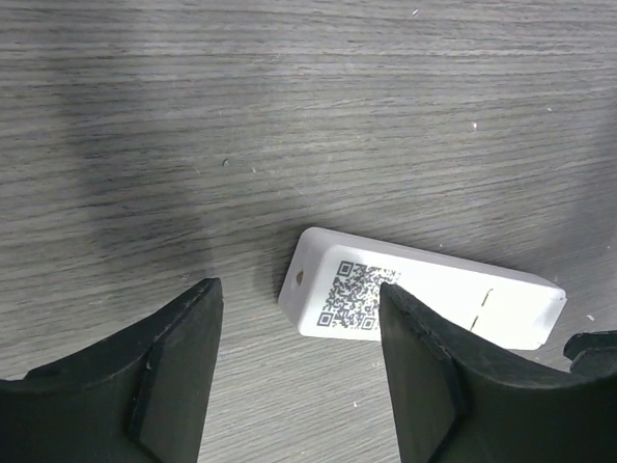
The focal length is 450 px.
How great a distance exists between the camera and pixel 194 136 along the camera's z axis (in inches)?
5.34

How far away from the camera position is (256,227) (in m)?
0.156

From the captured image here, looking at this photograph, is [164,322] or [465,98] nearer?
[164,322]

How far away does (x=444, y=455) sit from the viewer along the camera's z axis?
80 millimetres

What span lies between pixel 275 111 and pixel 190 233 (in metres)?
0.048

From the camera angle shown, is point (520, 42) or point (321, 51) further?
point (520, 42)

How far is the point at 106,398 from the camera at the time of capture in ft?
0.207

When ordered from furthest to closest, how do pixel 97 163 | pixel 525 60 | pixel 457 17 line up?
pixel 525 60 > pixel 457 17 > pixel 97 163

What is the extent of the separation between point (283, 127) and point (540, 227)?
15.5 centimetres

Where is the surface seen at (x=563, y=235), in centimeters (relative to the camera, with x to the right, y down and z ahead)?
(13.8, 0.2, 24.1)

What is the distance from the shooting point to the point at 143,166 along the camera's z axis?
0.433ft

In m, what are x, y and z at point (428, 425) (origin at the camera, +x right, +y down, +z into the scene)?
(0.024, 0.039, 0.089)

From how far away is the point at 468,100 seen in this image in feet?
0.585

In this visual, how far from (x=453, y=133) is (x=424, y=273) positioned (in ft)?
0.190

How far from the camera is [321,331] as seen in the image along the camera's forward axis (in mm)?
158

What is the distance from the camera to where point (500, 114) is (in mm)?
189

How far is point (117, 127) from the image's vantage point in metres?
0.125

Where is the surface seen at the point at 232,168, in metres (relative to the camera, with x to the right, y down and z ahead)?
(-0.024, -0.020, 0.145)

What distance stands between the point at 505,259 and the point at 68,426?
21.4cm

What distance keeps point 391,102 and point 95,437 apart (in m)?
0.140

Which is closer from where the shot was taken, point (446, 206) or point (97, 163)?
point (97, 163)

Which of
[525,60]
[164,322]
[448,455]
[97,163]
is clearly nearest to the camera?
[448,455]

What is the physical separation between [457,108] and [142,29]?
0.119m
